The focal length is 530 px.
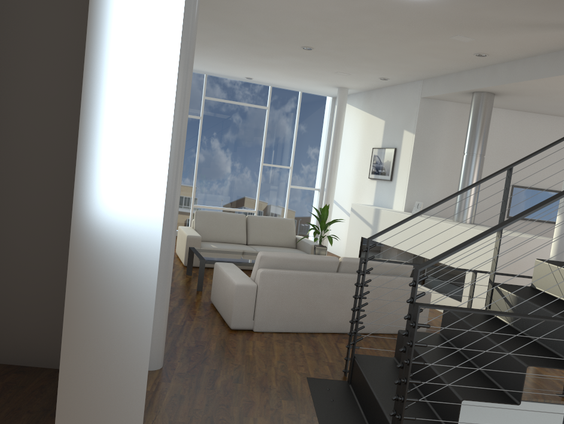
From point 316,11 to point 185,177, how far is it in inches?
167

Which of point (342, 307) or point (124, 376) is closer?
point (124, 376)

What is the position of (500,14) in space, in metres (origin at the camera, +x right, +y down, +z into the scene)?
(1.52, -1.37, 3.71)

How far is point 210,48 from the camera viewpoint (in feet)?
19.6

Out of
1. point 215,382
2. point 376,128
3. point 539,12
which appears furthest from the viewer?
point 376,128

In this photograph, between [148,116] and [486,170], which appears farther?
[486,170]

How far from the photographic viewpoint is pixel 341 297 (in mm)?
3911

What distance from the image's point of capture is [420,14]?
393cm

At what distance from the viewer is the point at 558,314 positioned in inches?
92.8

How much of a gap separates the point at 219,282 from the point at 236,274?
0.24 m

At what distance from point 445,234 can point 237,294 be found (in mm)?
2401

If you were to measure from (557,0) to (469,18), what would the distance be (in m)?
0.66

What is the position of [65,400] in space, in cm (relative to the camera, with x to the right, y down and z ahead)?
(-34, 29, 82)

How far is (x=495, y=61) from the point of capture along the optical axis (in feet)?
16.4

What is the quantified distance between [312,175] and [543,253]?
4483 mm

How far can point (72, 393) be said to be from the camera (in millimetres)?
822

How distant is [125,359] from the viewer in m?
0.84

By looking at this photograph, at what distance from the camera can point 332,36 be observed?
4.85m

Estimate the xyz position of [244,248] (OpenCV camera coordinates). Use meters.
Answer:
(-0.43, 0.41, 5.98)

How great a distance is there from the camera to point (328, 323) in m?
3.90

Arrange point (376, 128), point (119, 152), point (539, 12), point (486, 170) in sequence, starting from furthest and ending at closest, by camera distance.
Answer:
point (376, 128)
point (486, 170)
point (539, 12)
point (119, 152)

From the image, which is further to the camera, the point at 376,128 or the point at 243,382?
the point at 376,128

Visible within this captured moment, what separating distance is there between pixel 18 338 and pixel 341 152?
239 inches
